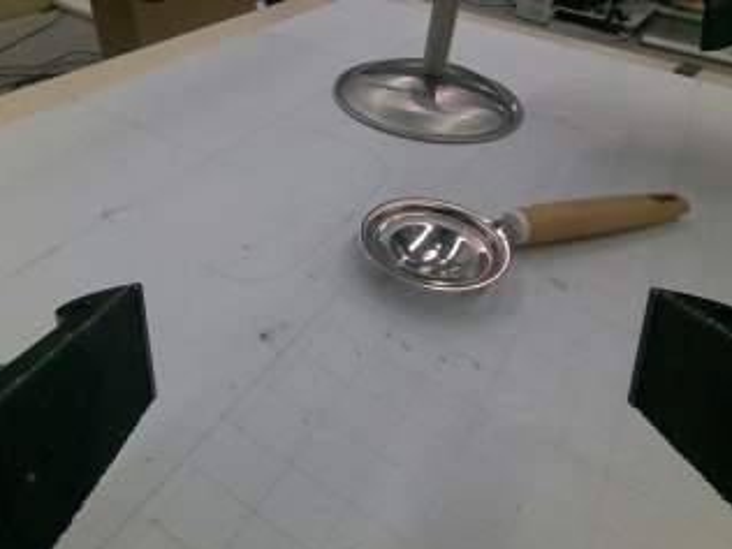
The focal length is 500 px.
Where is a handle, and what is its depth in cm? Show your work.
Position in the image: (550, 223)
Endpoints: (594, 197), (599, 234)
Apparent span = sqrt((599 - 594)^2 + (234 - 197)^2) = 37 px
Actual span: about 2.0 cm
Distance from the camera = focal length * actual span / apparent span = 500 * 2.0 / 37 = 27.0 cm
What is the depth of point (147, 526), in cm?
15.2
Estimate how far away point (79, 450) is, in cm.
6.8
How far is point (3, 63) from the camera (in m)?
1.807
